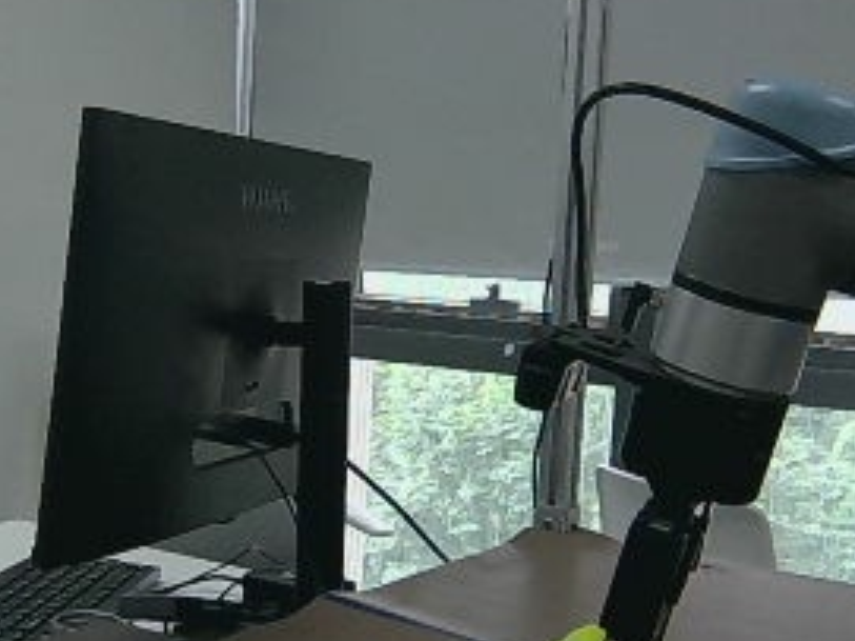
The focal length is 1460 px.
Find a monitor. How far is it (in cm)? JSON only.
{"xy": [197, 412], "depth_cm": 114.7}
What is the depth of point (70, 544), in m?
1.014
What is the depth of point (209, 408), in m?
1.162
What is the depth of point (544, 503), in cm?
137.9
